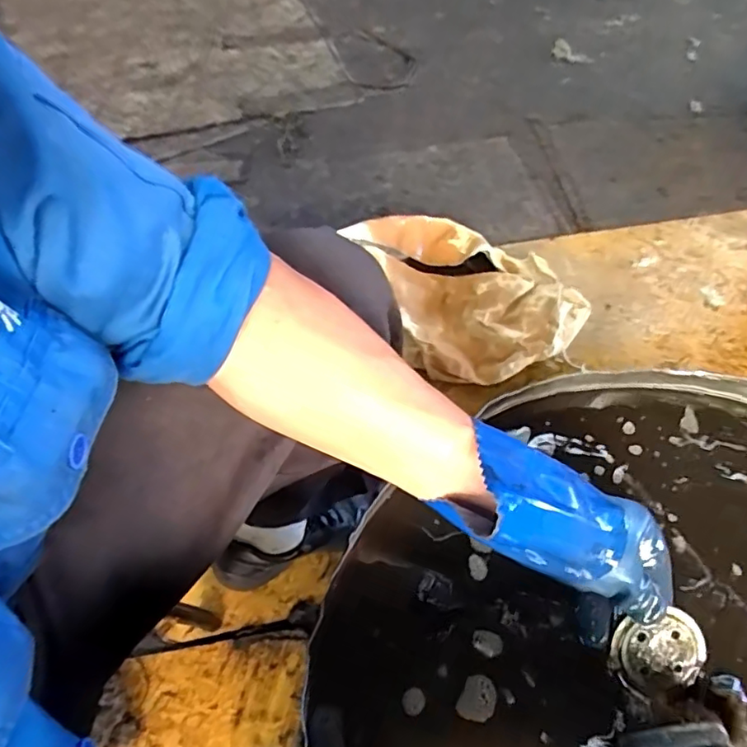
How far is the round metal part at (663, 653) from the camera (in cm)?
43.2
